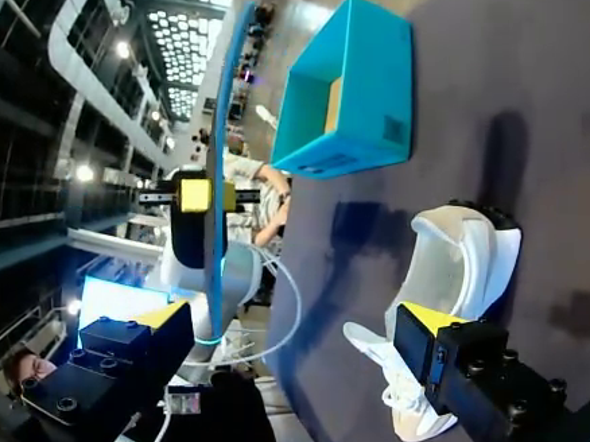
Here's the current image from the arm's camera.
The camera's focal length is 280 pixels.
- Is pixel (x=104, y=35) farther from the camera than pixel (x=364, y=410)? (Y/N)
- Y.
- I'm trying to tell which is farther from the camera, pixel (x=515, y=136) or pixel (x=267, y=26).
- Pixel (x=267, y=26).
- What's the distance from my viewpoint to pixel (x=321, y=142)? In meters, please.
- 0.4 meters.
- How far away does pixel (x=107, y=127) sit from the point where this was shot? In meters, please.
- 6.3 meters.
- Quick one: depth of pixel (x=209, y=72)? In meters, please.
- 7.0 meters.
